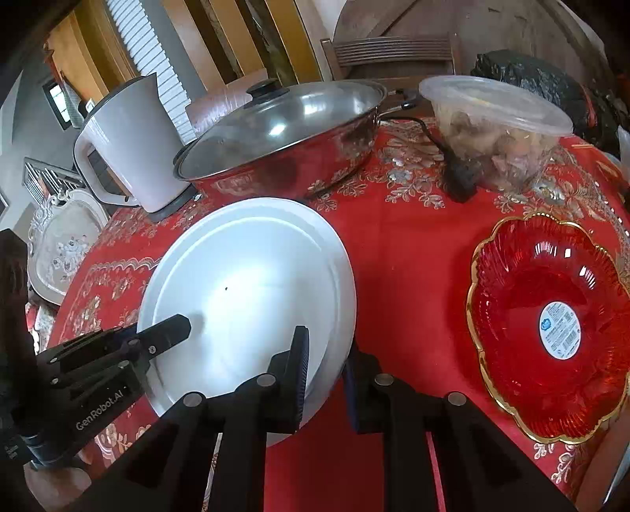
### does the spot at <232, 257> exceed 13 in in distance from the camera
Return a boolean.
False

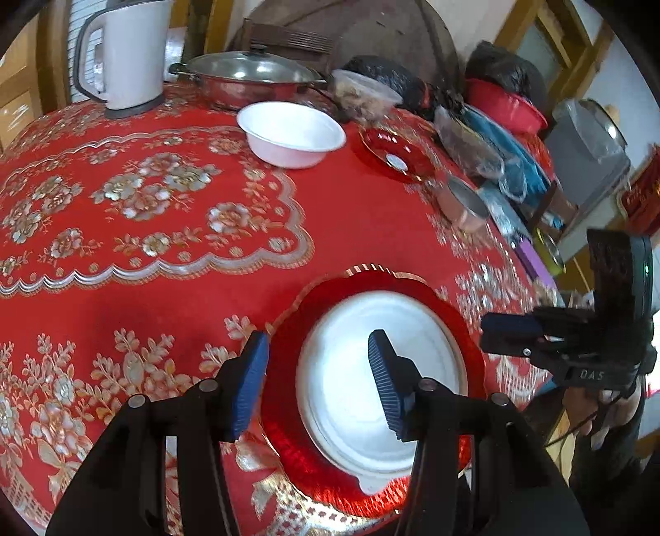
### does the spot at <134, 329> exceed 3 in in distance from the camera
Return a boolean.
True

